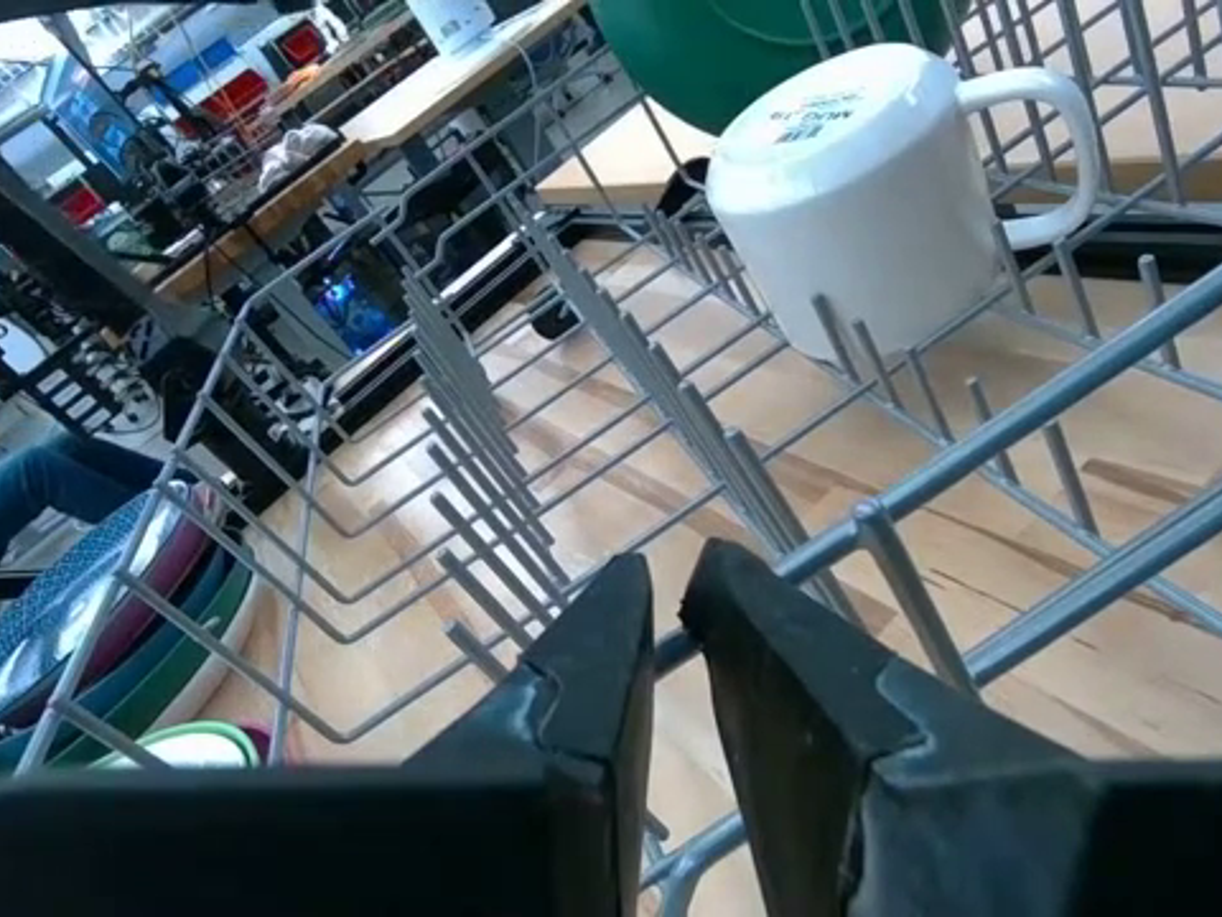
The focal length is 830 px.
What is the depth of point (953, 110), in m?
0.285
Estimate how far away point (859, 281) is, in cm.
31.3
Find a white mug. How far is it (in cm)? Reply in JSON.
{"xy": [843, 182], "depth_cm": 28.9}
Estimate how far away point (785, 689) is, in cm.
7.4
